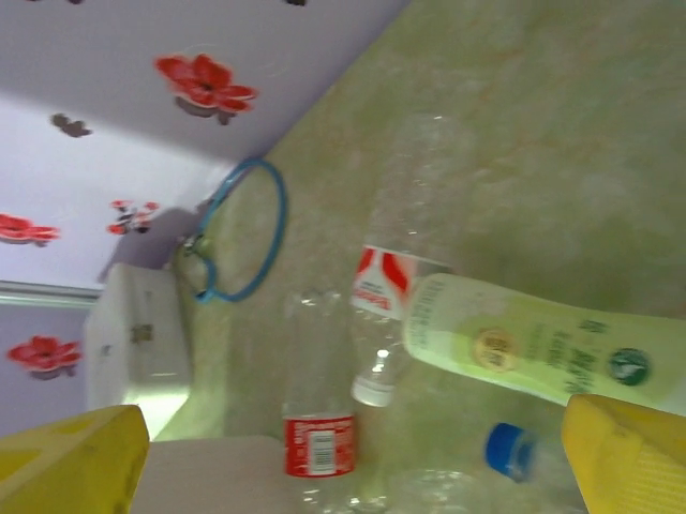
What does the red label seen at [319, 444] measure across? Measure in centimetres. 5.8 cm
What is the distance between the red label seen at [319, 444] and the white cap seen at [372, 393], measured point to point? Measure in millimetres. 68 mm
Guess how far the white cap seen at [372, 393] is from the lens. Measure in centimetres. 32.3 cm
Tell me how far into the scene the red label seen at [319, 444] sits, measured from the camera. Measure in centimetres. 34.3 cm
